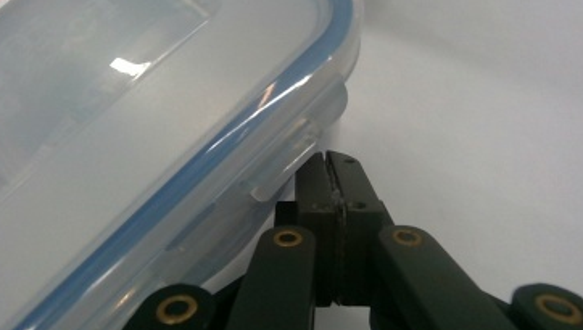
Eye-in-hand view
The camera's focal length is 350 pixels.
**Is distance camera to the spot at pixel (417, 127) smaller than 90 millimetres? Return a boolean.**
false

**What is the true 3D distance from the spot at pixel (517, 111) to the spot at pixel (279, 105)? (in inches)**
4.0 inches

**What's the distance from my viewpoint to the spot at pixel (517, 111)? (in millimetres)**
132 millimetres

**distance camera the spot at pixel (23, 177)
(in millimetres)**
151 millimetres

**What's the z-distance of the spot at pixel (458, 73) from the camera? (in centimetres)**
14.0 centimetres

